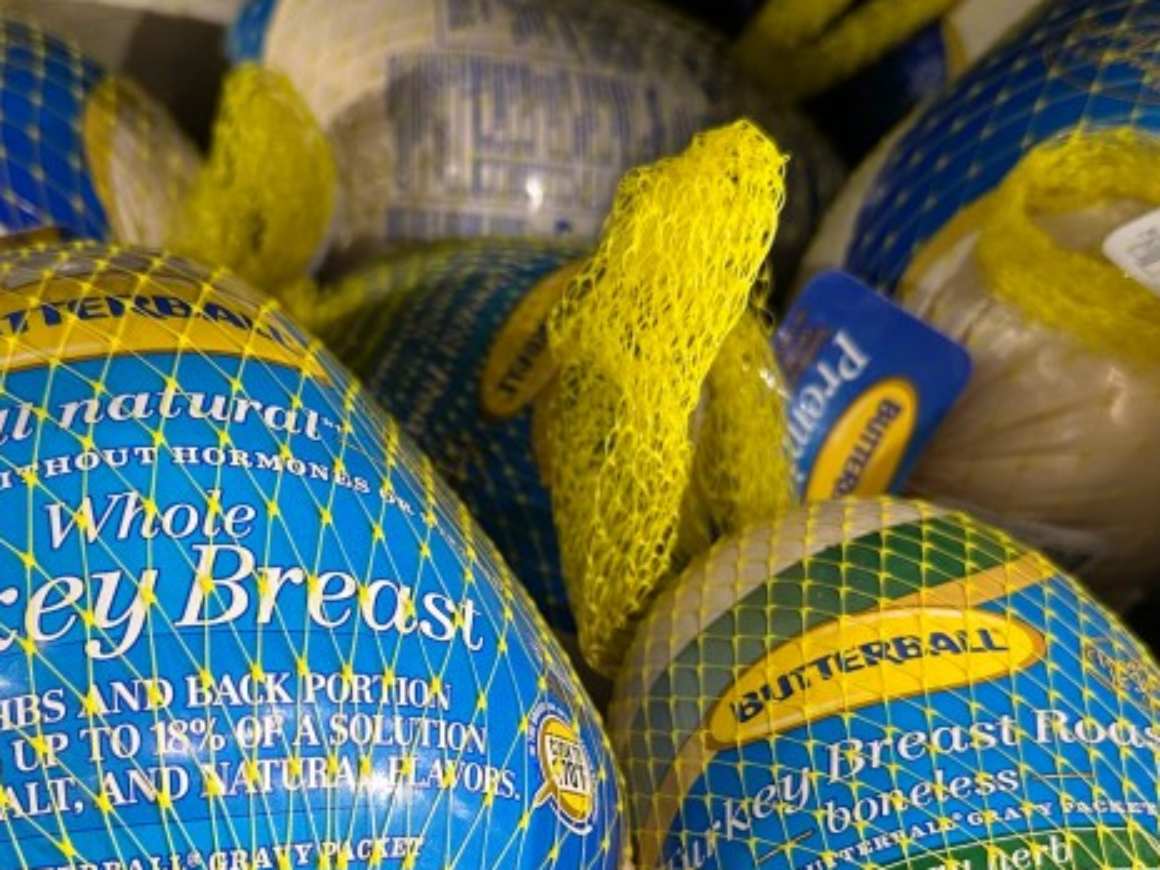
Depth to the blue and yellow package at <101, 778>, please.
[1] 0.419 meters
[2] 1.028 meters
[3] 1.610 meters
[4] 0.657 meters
[1]
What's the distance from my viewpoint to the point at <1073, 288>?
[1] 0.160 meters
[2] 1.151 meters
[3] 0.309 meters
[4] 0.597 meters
[4]
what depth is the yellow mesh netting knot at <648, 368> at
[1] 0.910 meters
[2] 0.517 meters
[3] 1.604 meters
[2]
